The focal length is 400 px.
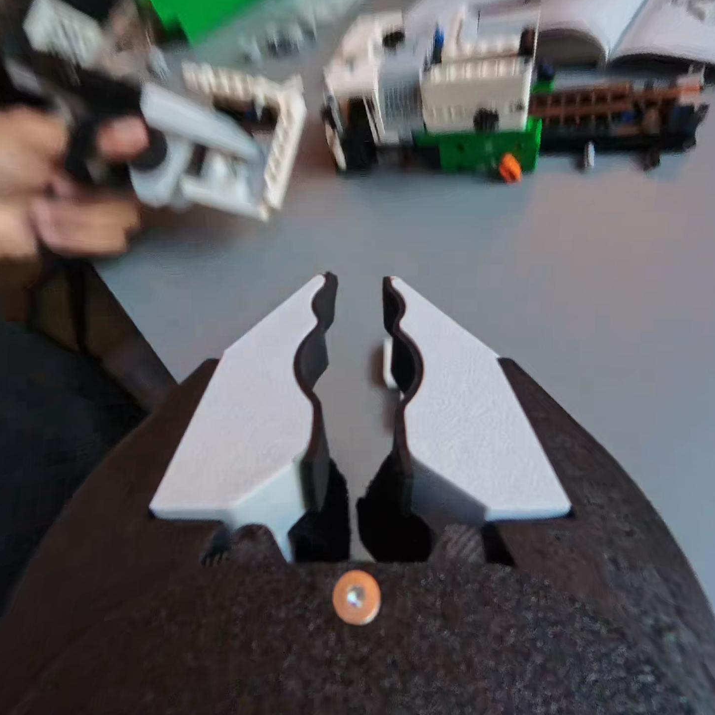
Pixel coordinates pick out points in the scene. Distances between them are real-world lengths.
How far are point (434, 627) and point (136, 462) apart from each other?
0.055 m

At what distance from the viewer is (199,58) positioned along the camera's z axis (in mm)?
408

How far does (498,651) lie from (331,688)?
0.019 meters

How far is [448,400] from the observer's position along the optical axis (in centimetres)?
8.4

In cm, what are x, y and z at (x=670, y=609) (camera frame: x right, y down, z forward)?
(4.0, 3.2, 5.5)

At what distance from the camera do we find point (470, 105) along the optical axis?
201 millimetres

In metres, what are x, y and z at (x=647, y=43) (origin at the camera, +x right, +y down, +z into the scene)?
(0.184, -0.201, 0.232)

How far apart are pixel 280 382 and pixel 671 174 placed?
0.246 meters

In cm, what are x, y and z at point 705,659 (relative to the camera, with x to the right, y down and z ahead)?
(4.1, 3.5, 5.1)

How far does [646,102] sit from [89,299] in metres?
1.535

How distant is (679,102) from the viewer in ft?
0.643

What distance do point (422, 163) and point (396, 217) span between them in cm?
4.9

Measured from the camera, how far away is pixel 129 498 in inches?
2.68

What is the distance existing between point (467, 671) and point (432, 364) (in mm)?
57

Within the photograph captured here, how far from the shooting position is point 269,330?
0.342 ft

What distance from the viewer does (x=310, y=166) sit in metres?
0.283

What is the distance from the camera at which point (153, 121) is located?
0.666 feet

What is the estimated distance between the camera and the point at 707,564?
14.2 centimetres
